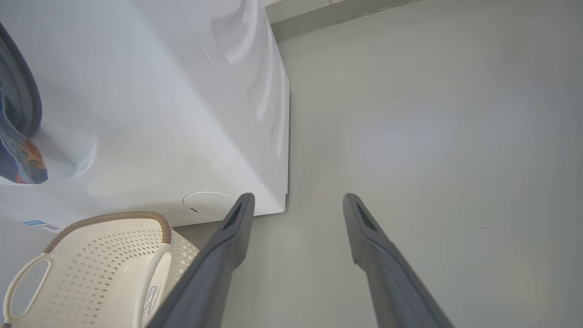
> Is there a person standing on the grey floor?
No, nobody is there
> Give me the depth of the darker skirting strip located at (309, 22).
~31.3 in
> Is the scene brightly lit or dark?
The scene is fairly well lit, with soft light reflecting off the floor.
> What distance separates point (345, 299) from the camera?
~12.7 in
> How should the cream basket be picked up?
By its side handles
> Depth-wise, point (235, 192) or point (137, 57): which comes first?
Point (137, 57)
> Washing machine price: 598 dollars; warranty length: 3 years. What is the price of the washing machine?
The washing machine costs 598 dollars.
